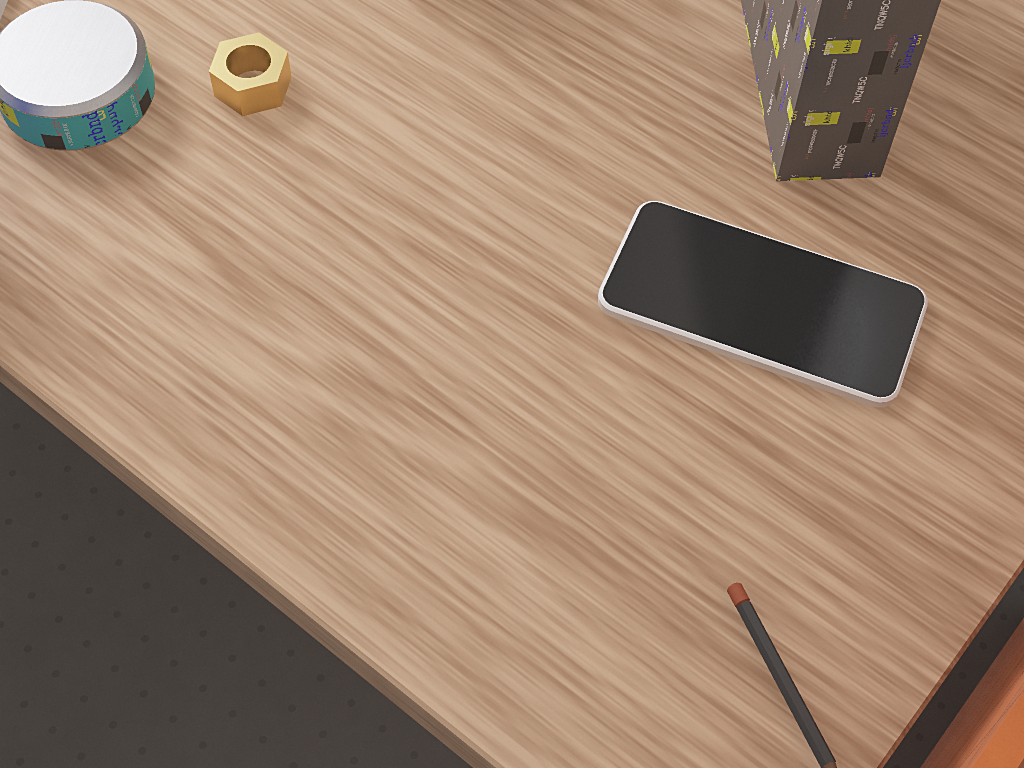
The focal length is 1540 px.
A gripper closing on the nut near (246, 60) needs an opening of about 4.4 centimeters.
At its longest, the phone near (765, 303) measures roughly 15.6 centimeters.
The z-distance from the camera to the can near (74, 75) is 81.5 centimeters.
